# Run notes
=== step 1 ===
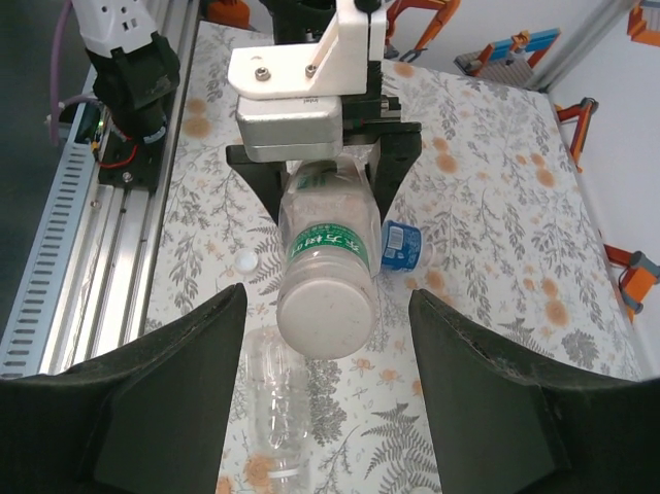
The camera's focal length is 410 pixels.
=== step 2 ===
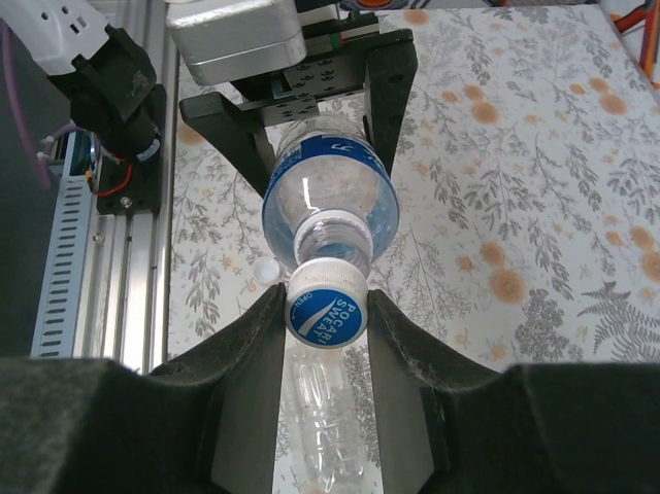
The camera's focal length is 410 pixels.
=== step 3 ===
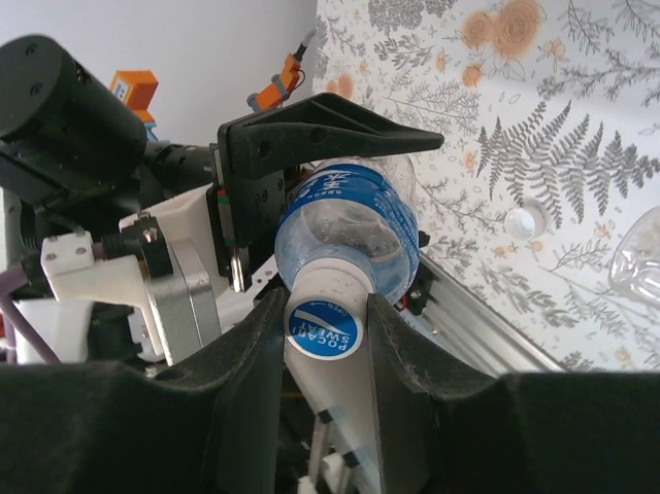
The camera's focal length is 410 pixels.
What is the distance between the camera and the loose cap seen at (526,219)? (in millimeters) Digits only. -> 365
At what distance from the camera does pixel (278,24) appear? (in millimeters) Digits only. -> 661
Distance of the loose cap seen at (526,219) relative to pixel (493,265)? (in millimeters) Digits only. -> 64
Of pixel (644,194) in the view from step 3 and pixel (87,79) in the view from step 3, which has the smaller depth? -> pixel (87,79) in the view from step 3
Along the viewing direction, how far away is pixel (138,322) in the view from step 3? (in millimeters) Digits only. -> 464
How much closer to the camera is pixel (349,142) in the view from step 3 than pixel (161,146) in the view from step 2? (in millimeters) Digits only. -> 306
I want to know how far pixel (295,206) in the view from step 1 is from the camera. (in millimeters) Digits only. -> 218
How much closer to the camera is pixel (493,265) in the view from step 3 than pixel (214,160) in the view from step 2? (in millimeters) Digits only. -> 107
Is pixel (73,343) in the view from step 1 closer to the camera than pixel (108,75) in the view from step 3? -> Yes
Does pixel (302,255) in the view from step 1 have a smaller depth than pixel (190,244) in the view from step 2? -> Yes
